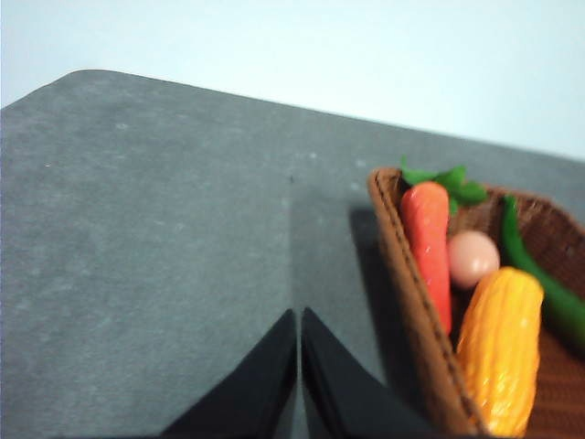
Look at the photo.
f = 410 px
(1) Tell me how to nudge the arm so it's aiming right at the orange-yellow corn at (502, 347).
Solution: 11.5 cm to the right, then 8.1 cm down
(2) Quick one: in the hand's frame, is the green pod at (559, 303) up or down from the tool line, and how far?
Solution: 9.8 cm down
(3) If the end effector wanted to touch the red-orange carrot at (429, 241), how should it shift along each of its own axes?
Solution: 10.0 cm to the right, then 5.9 cm down, then 19.4 cm forward
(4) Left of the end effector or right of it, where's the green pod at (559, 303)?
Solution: right
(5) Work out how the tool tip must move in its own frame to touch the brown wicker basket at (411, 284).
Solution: 6.8 cm to the right, then 5.5 cm down, then 11.9 cm forward
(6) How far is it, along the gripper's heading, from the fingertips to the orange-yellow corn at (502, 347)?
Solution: approx. 9.2 cm
